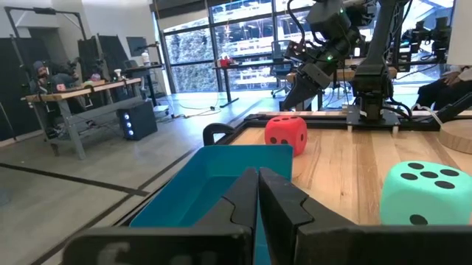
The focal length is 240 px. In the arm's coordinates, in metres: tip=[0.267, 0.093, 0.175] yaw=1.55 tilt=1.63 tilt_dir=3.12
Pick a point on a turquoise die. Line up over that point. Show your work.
Turquoise die: pixel (426, 191)
Spot straight below the gripper: below the picture
Gap right in the picture ~ 0.185 m
Gap up in the picture ~ 0.132 m
Picture right, in the arm's axes = (cos(yaw), sin(yaw)) = (cos(1.55), sin(1.55)) = (0.021, 1.000)
Picture up, in the arm's axes = (-sin(yaw), cos(yaw)) = (-1.000, 0.021)
Move = gap right * picture right + gap up * picture up = 0.185 * (0.021, 1.000) + 0.132 * (-1.000, 0.021) = (-0.128, 0.188) m
New position = tip + move = (0.267, 0.093) + (-0.128, 0.188) = (0.139, 0.281) m
Length of the move = sqrt((-0.128)**2 + 0.188**2) = 0.227 m
Lined up already (within 0.02 m)? 0.227 >= 0.02, so no
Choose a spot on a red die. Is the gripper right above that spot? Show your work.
Red die: pixel (285, 128)
Spot straight below the gripper: below the picture
Gap right in the picture ~ 0.084 m
Gap up in the picture ~ 0.420 m
Picture right, in the arm's axes = (cos(yaw), sin(yaw)) = (cos(1.55), sin(1.55)) = (0.021, 1.000)
Picture up, in the arm's axes = (-sin(yaw), cos(yaw)) = (-1.000, 0.021)
Move = gap right * picture right + gap up * picture up = 0.084 * (0.021, 1.000) + 0.420 * (-1.000, 0.021) = (-0.418, 0.093) m
New position = tip + move = (0.267, 0.093) + (-0.418, 0.093) = (-0.151, 0.186) m
Length of the move = sqrt((-0.418)**2 + 0.093**2) = 0.428 m
Lined up (within 0.02 m)? 0.428 >= 0.02, so no
